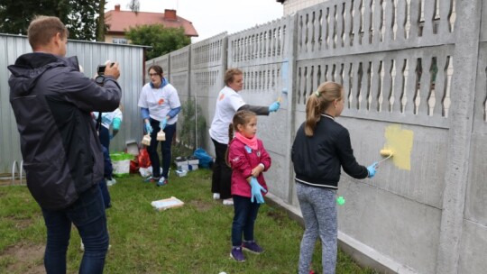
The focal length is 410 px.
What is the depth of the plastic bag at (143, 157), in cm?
748.8
